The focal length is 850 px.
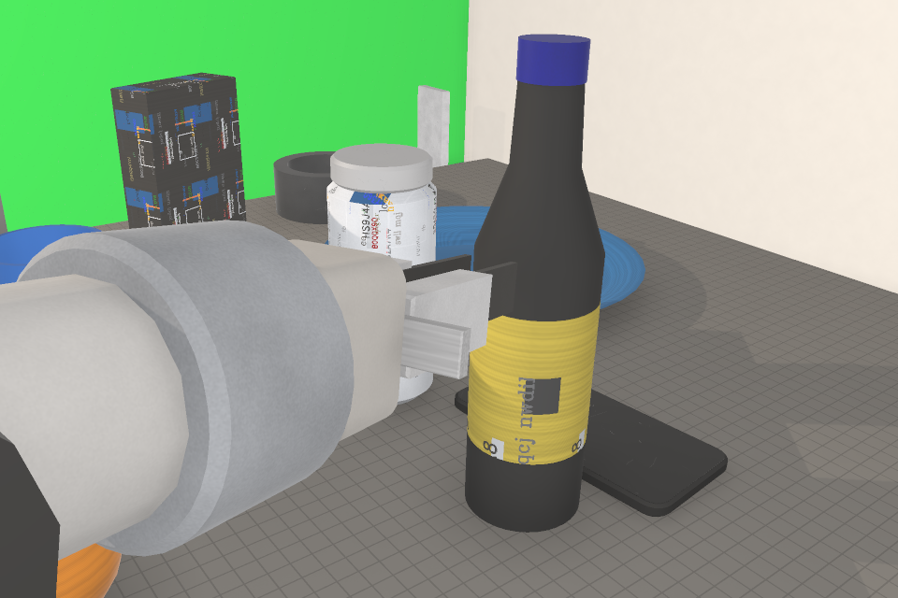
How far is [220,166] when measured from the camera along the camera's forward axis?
0.679m

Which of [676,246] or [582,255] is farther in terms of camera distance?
[676,246]

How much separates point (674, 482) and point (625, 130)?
321.1cm

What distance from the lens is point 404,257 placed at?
1.575 ft

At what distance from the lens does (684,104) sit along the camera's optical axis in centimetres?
325.3

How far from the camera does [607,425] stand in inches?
19.41

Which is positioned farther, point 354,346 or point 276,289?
point 354,346

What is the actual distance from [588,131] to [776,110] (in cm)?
86.6

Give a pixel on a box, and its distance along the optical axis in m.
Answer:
[180,150], 0.638 m

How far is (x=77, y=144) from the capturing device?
3.028 metres

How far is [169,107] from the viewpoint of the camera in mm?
620

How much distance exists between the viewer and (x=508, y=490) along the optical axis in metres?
0.408

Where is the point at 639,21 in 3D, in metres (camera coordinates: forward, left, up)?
(3.313, -0.746, 1.091)

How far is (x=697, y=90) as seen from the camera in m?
3.195

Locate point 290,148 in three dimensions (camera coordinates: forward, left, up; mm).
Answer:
(3611, 677, 645)

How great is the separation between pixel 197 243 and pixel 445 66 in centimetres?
399.4

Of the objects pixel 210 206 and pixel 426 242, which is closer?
pixel 426 242

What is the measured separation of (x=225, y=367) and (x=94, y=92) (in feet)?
10.437
